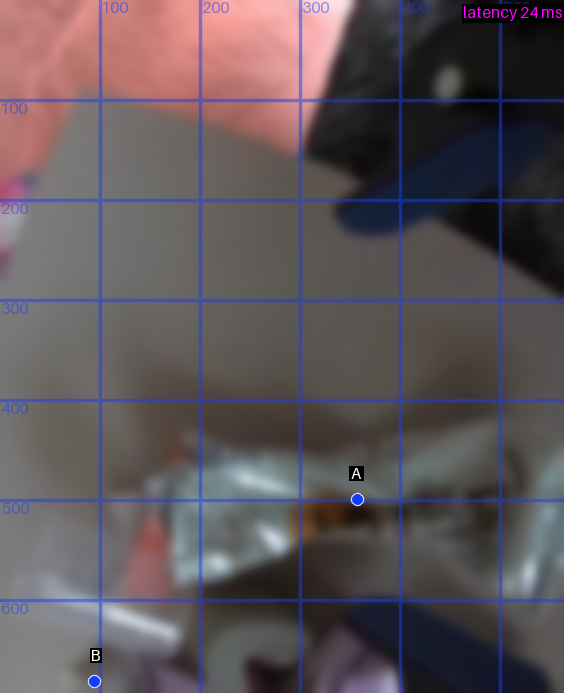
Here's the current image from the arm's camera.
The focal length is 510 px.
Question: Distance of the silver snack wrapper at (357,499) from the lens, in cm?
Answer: 14.6 cm

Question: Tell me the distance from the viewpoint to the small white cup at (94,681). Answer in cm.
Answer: 14.6 cm

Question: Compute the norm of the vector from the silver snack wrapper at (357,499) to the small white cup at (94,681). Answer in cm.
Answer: 11.8 cm

